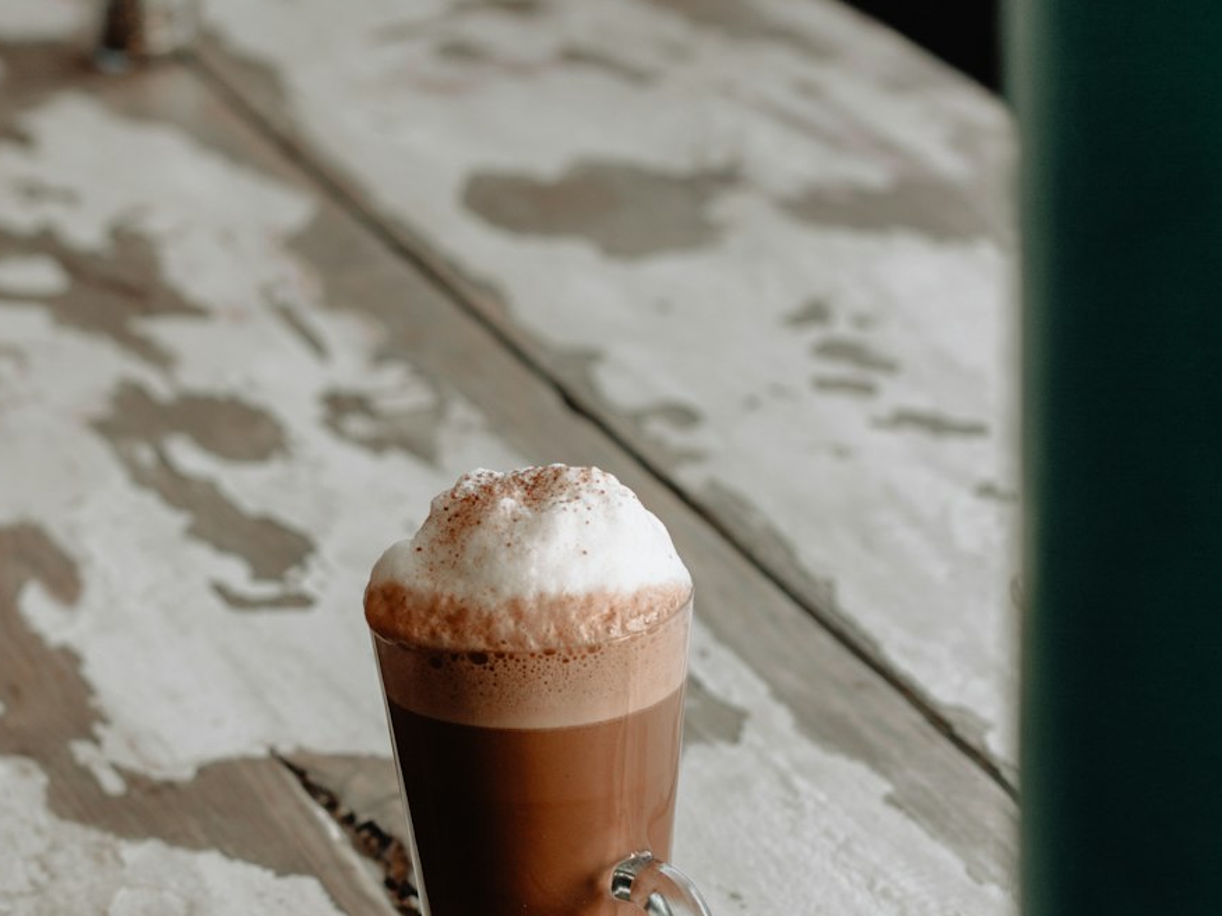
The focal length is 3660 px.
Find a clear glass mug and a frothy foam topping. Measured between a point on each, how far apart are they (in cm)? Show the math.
Clear glass mug: at (555, 913), depth ≈ 80.5 cm
Frothy foam topping: at (527, 566), depth ≈ 77.7 cm
Offset across the image ≈ 7.6 cm
Depth offset = 80.5 - 77.7 = 2.8 cm
Total distance = √(offset across the image² + depth offset²) = √(7.6² + 2.8²) = 8.1 cm
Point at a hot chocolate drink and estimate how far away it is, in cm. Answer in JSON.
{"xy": [539, 781], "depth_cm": 79.2}
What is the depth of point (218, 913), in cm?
94.5
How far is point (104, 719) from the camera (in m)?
1.05
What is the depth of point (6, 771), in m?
1.02
